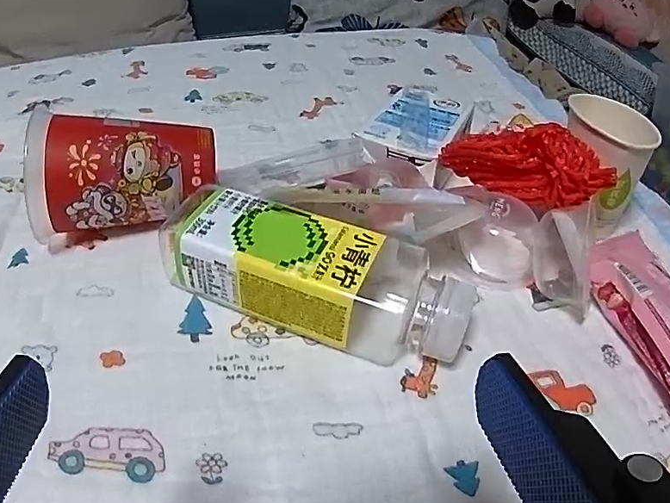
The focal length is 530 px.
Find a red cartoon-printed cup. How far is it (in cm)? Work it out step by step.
Location: (93, 174)
Edge pixels: (111, 228), (125, 119)
Apparent size = sqrt((125 - 111)^2 + (228 - 119)^2) = 110 px
Physical size: about 6.8 cm
Distance from the camera = focal length * physical size / apparent size = 530 * 6.8 / 110 = 32.8 cm
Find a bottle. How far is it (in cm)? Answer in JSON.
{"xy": [361, 291], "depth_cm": 23.7}
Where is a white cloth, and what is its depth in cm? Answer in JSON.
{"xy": [327, 458], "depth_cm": 21.3}
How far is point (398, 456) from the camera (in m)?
0.211
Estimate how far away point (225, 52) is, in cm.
61.1
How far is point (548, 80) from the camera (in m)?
1.111
